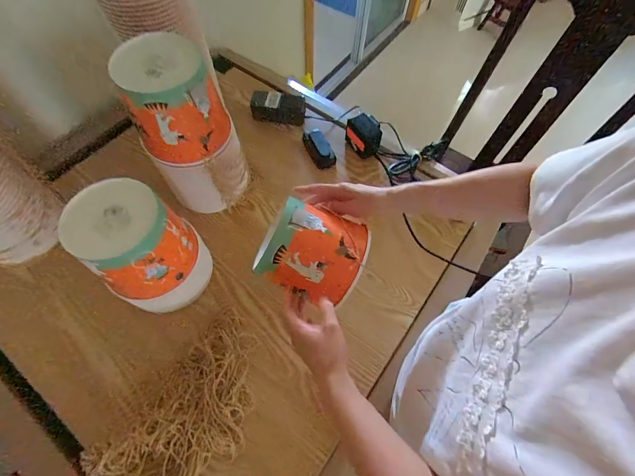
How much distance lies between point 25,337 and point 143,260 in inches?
13.00

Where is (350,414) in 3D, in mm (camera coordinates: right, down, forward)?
(39, 204, 366)

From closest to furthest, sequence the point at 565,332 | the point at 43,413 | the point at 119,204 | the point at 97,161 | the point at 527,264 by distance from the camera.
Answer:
1. the point at 565,332
2. the point at 527,264
3. the point at 119,204
4. the point at 43,413
5. the point at 97,161

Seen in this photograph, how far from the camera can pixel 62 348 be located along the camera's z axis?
0.56m

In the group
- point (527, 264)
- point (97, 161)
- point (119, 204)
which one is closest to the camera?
point (527, 264)

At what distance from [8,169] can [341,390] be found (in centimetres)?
64.1

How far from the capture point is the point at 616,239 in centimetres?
24.0

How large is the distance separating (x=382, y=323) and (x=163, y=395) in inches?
15.26

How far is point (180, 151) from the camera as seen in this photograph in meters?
0.52

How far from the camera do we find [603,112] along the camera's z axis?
100.3 centimetres

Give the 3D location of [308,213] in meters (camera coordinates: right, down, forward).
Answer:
(-0.014, -0.036, 0.468)

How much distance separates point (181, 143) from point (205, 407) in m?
0.42

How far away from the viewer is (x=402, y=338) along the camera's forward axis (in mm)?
584

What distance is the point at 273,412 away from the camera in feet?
1.72

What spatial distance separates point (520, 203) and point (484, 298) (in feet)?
0.76

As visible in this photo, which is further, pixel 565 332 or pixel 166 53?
pixel 166 53

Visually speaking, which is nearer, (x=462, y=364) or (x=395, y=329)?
(x=462, y=364)

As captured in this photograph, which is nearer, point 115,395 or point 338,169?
point 115,395

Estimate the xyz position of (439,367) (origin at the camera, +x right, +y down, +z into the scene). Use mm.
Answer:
(149, 158, 387)

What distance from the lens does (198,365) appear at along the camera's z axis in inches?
20.67

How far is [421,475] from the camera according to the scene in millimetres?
334

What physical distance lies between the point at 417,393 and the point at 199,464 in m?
0.34

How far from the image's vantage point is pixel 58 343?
559mm
